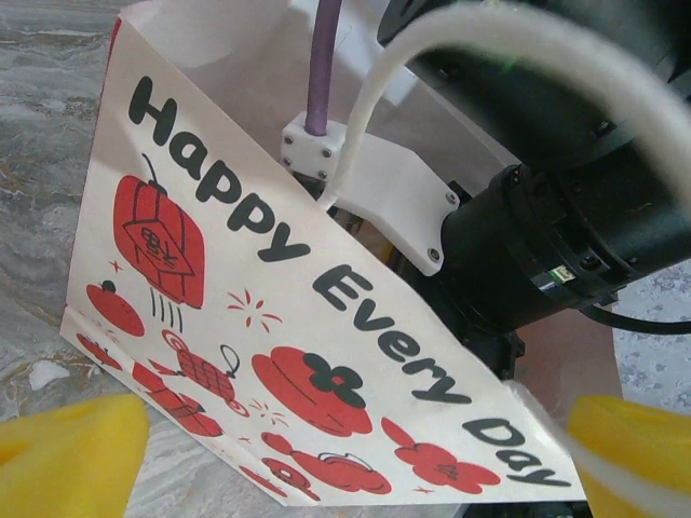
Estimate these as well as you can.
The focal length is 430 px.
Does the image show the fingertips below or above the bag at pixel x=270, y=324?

below

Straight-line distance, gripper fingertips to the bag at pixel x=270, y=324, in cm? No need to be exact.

7 cm

